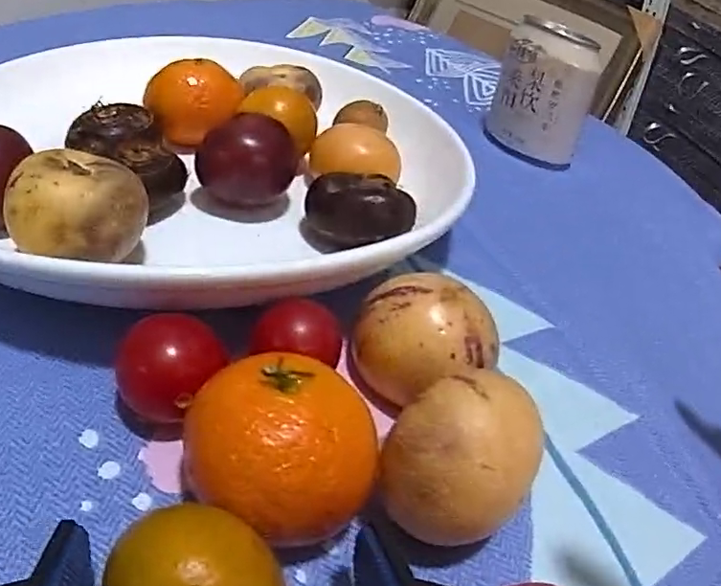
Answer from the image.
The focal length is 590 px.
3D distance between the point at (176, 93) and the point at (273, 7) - 38 centimetres.
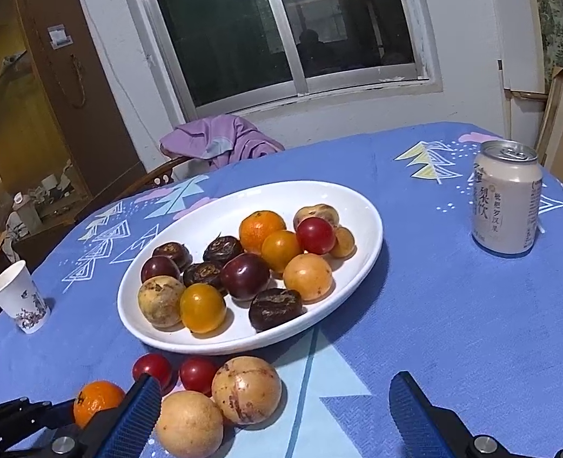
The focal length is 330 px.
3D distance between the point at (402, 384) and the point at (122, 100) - 162 centimetres.
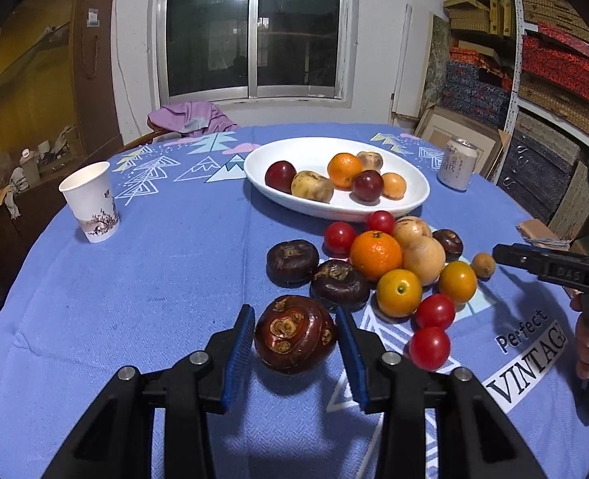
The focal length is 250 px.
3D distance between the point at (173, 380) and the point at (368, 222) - 20 centimetres.
